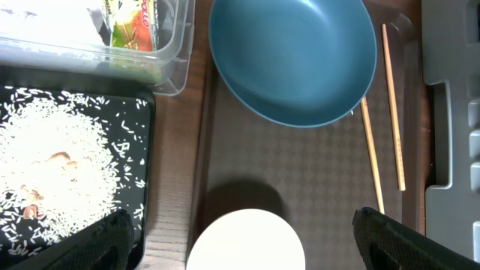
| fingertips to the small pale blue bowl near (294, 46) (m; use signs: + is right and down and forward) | (+0.069, -0.037, +0.268) |
